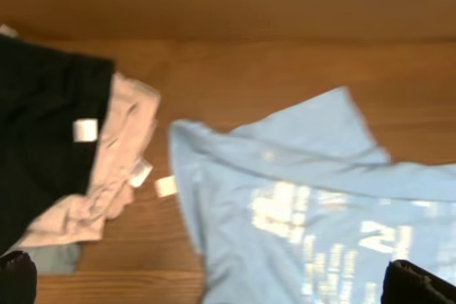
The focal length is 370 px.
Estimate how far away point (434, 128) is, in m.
0.581
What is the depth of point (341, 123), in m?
0.578
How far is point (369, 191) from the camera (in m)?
0.543
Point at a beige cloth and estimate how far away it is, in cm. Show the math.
Position in the image: (71, 222)
Endpoints: (62, 244), (151, 88)
Size in pixels = √((151 − 62)² + (244 − 88)²) = 180 px
Actual size ≈ 24.4 cm
Distance from the camera = focal length × actual size / size in pixels = 370 × 24.4 / 180 = 50.2 cm
